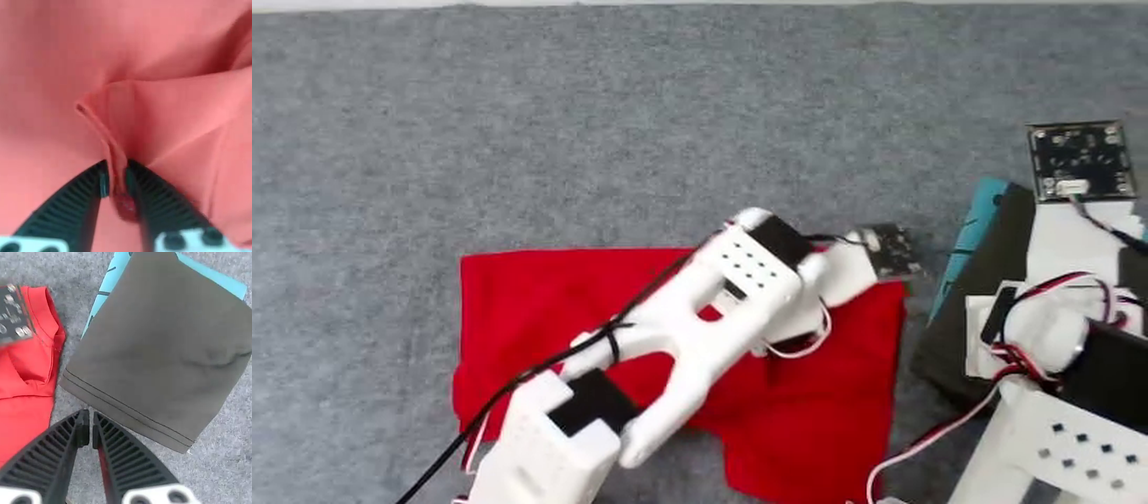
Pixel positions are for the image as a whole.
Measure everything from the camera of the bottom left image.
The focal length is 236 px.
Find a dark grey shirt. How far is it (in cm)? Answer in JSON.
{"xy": [163, 351], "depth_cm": 24.1}
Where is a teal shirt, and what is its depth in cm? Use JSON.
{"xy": [114, 272], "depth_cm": 24.6}
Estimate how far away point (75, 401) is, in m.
0.281
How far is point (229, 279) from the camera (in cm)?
25.2
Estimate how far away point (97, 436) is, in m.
0.122
